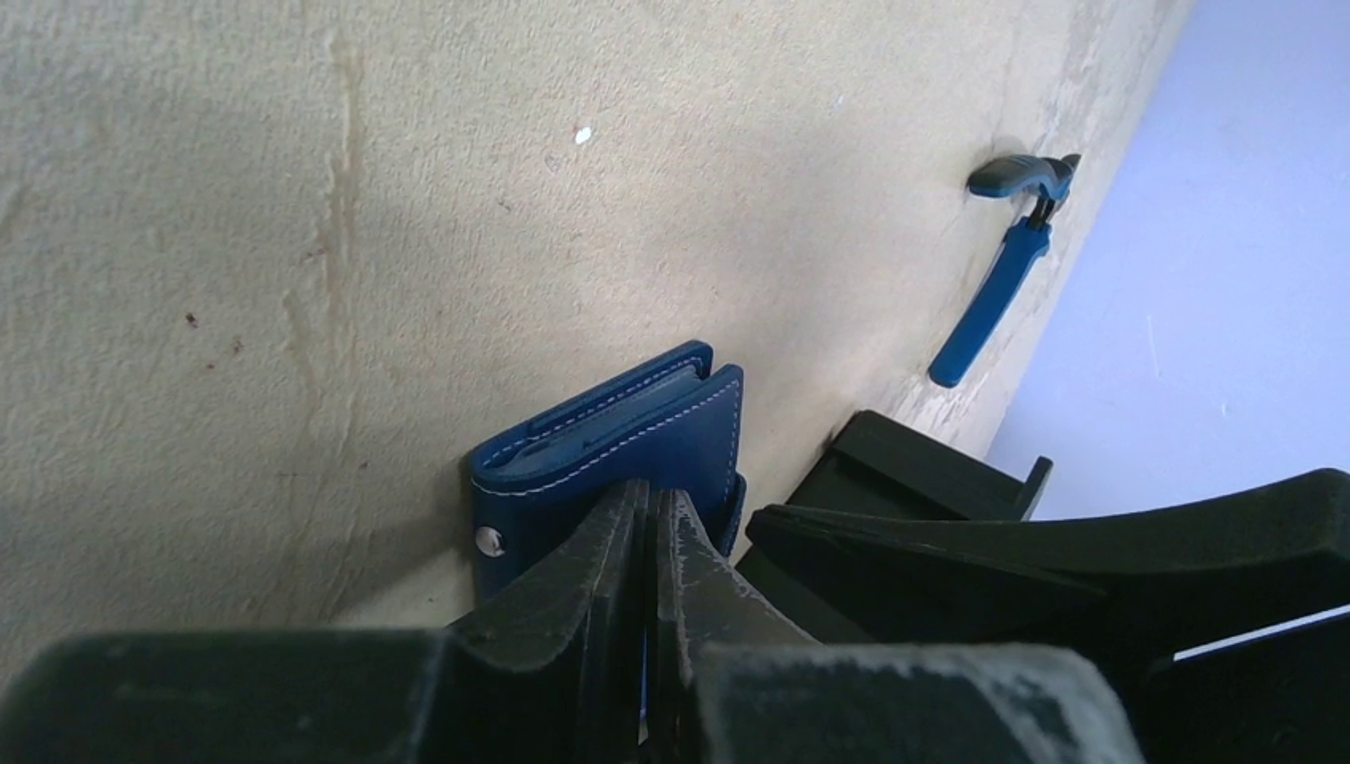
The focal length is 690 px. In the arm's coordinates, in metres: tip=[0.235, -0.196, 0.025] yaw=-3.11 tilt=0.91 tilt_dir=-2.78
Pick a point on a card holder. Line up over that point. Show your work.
Card holder: pixel (613, 435)
Where the gripper would land: (584, 459)
Gap right in the image ≈ -0.003 m
Gap up in the image ≈ 0.016 m
Image right, in the arm's axes = (cos(yaw), sin(yaw)) = (cos(-3.11), sin(-3.11)) = (-1.000, -0.032)
Image up, in the arm's axes = (-sin(yaw), cos(yaw)) = (0.032, -1.000)
Move = gap right · image right + gap up · image up = -0.003 · (-1.000, -0.032) + 0.016 · (0.032, -1.000) = (0.004, -0.016) m
Target = tip + move = (0.235, -0.196) + (0.004, -0.016) = (0.239, -0.212) m
Length of the move = √(0.004² + (-0.016)²) = 0.016 m
Lined up already (within 0.02 m)? 0.016 < 0.02, so yes
